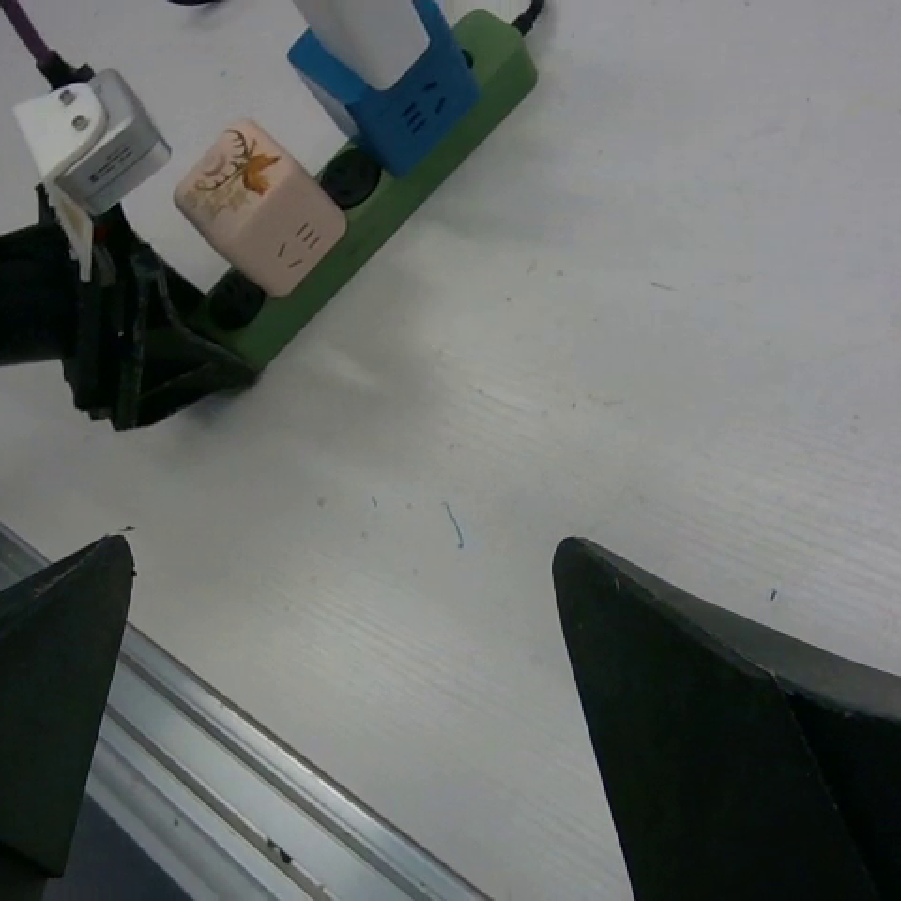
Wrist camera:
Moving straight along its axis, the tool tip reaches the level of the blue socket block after 0.259 m.
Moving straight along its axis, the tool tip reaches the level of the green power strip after 0.305 m.
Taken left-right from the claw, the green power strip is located 0.075 m to the right.
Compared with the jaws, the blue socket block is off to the right.
